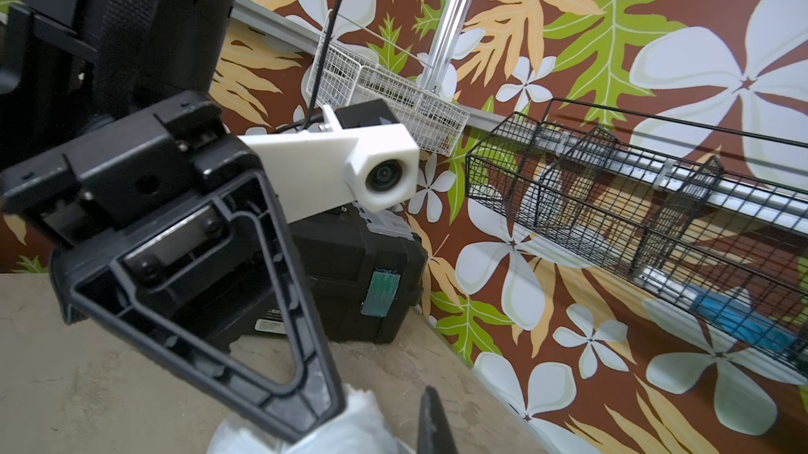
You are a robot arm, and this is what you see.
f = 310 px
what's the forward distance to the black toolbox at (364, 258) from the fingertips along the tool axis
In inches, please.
13.0
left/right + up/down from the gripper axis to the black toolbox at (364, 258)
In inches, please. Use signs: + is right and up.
[-0.1, -5.5]
